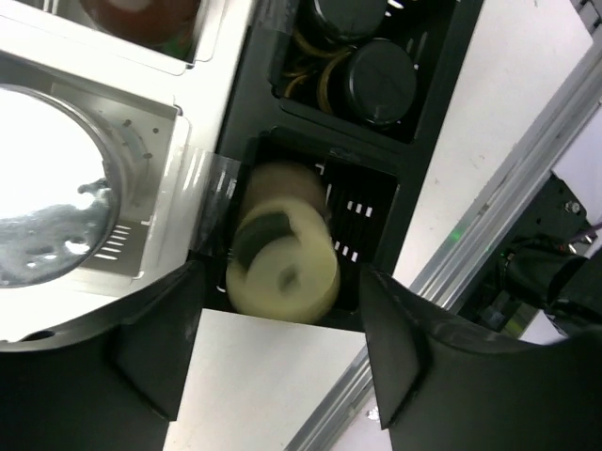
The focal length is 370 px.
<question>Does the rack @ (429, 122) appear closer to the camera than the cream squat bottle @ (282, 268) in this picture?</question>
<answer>no</answer>
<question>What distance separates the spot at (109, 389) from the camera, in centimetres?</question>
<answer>approximately 7.5 cm</answer>
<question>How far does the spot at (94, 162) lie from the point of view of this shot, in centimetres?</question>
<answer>approximately 10.6 cm</answer>
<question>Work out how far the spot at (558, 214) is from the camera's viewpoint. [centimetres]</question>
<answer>approximately 39.8 cm</answer>
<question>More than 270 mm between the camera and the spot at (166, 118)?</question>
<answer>no</answer>
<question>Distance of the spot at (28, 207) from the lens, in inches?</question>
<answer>approximately 4.0 in</answer>
